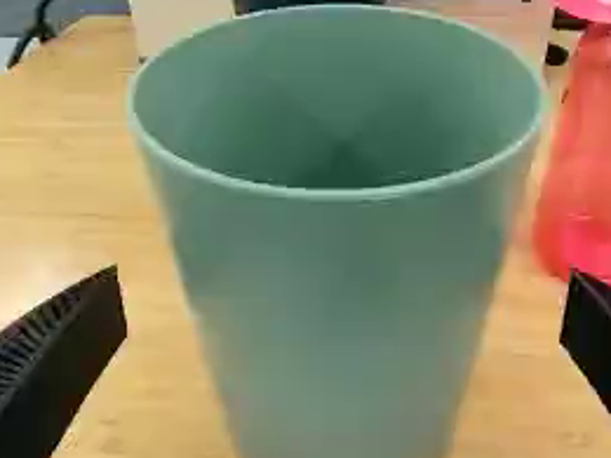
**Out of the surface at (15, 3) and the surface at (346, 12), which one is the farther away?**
The surface at (15, 3).

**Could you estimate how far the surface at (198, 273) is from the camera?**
114 mm.

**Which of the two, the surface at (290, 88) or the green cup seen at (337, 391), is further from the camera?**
The surface at (290, 88).

